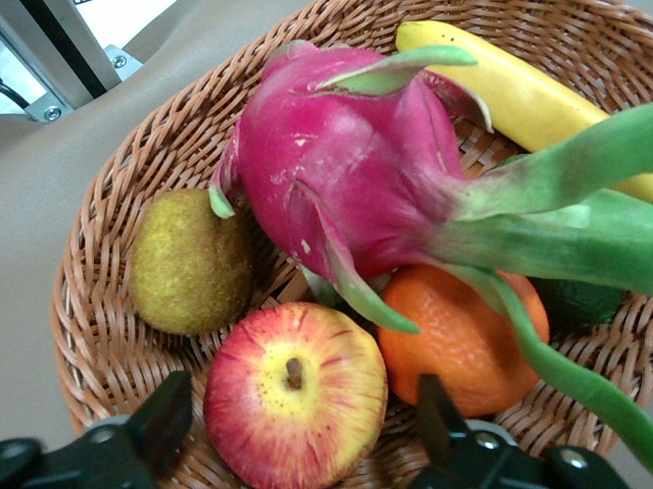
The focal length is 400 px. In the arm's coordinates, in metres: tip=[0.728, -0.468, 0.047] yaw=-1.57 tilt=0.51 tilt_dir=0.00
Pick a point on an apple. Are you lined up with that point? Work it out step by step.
Apple: at (295, 391)
Going straight down, the gripper lands at: (304, 398)
Gap right in the picture ≈ -0.002 m
Gap up in the picture ≈ 0.001 m
Picture right, in the arm's axes = (cos(yaw), sin(yaw)) = (cos(-1.57), sin(-1.57)) = (0.001, -1.000)
Picture up, in the arm's axes = (-sin(yaw), cos(yaw)) = (1.000, 0.001)
Move = gap right × picture right + gap up × picture up = -0.002 × (0.001, -1.000) + 0.001 × (1.000, 0.001) = (0.001, 0.002) m
New position = tip + move = (0.728, -0.468) + (0.001, 0.002) = (0.729, -0.466) m
Distance to move = √(0.001² + 0.002²) = 0.002 m
Lined up (within 0.02 m)? 0.002 < 0.02, so yes
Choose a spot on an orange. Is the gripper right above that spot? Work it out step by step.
Orange: at (459, 336)
Going straight down, the gripper lands at: (304, 398)
Gap right in the picture ≈ 0.059 m
Gap up in the picture ≈ 0.018 m
Picture right, in the arm's axes = (cos(yaw), sin(yaw)) = (cos(-1.57), sin(-1.57)) = (0.001, -1.000)
Picture up, in the arm's axes = (-sin(yaw), cos(yaw)) = (1.000, 0.001)
Move = gap right × picture right + gap up × picture up = 0.059 × (0.001, -1.000) + 0.018 × (1.000, 0.001) = (0.018, -0.059) m
New position = tip + move = (0.728, -0.468) + (0.018, -0.059) = (0.746, -0.527) m
Distance to move = √(0.018² + (-0.059)²) = 0.062 m
Lined up (within 0.02 m)? 0.062 ≥ 0.02, so no
